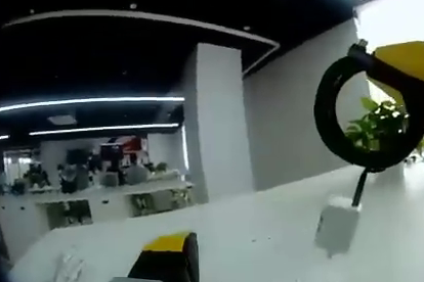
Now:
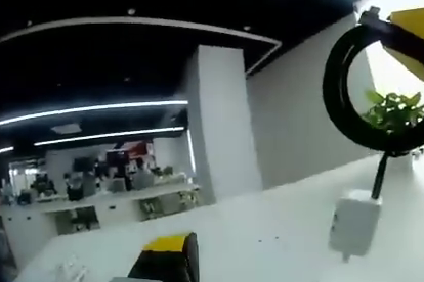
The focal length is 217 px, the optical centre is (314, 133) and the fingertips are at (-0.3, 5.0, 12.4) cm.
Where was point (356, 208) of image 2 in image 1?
[339, 214]
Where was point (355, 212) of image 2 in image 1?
[337, 217]
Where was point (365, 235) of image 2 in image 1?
[345, 239]
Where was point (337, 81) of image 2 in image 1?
[326, 108]
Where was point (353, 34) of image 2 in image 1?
[342, 64]
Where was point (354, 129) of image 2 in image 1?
[341, 146]
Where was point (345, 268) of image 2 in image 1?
[330, 268]
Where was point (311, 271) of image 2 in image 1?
[299, 269]
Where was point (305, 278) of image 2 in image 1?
[295, 276]
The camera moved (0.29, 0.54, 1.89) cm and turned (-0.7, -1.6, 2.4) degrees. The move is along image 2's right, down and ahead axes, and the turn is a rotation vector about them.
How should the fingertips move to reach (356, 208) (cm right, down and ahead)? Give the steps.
Same point in image 1: (339, 214)
Lens distortion: small
With the camera's turn undone = (339, 214) rotated by (0.7, 1.6, -2.4) degrees = (348, 210)
Parallax in x = 348 - 356 = -8 px, too small to triangulate
Depth by eye ≈ 14.4 cm
Right of the camera ≈ 3.0 cm
Down from the camera ≈ 5.3 cm
Offset = (right, down, depth) - fingertips = (3.0, 5.3, 14.4) - (-0.3, 5.0, 12.4) = (3.3, 0.3, 2.0) cm
Would closing now pinch that exact spot? no
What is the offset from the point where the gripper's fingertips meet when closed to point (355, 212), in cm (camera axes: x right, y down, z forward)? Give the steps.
Same point in image 1: (337, 217)
Lens distortion: small
With the camera's turn undone = (337, 217) rotated by (0.7, 1.6, -2.4) degrees = (346, 213)
Parallax in x = 346 - 355 = -9 px, too small to triangulate
Depth by eye ≈ 14.4 cm
Right of the camera ≈ 2.9 cm
Down from the camera ≈ 5.6 cm
Offset = (right, down, depth) - fingertips = (2.9, 5.6, 14.4) - (-0.3, 5.0, 12.4) = (3.2, 0.6, 2.0) cm
Would closing now pinch that exact spot? no
